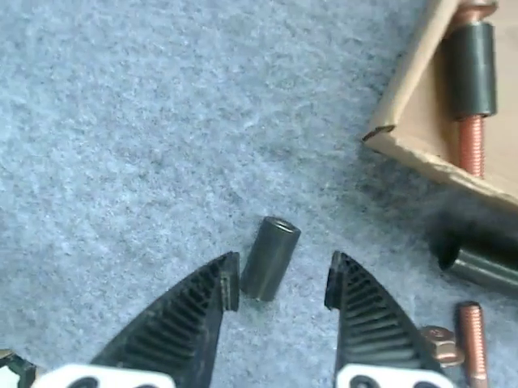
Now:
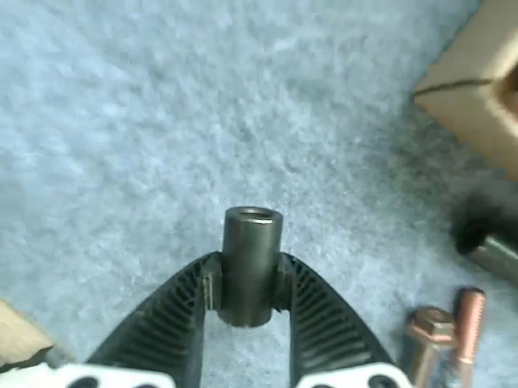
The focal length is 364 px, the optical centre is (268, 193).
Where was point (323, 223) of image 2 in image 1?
[314, 261]
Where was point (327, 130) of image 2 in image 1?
[300, 181]
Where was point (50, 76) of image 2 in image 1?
[78, 179]
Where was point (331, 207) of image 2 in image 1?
[318, 246]
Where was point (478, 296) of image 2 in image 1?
[475, 309]
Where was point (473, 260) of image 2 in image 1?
[456, 273]
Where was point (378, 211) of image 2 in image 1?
[360, 242]
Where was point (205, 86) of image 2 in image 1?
[195, 165]
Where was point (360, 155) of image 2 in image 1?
[333, 197]
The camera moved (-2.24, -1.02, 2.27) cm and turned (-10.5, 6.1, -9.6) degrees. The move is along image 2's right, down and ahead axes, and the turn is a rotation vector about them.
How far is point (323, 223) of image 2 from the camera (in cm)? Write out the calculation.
Match in image 1: (314, 261)
Lens distortion: small
With the camera's turn undone = (314, 261) rotated by (10.5, -6.1, 9.6) degrees = (268, 197)
Shift in x = 268 - 323 = -55 px
Pixels from centre = 268 - 268 = 0 px
Depth = (focal length · move right - pixels from centre · move ahead) / shift = (364 · (-2.24) - 0 · 2.27) / (-55) = (-815.36 - 0) / (-55) = -815.36 / (-55) = 14.8 cm
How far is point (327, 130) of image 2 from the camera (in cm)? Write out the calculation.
Match in image 1: (300, 181)
Lens distortion: small
With the camera's turn undone = (300, 181) rotated by (10.5, -6.1, 9.6) degrees = (269, 116)
Shift in x = 269 - 327 = -58 px
Pixels from centre = 269 - 268 = 1 px
Depth = (focal length · move right - pixels from centre · move ahead) / shift = (364 · (-2.24) - 1 · 2.27) / (-58) = (-815.36 - 2.27) / (-58) = -817.63 / (-58) = 14.1 cm
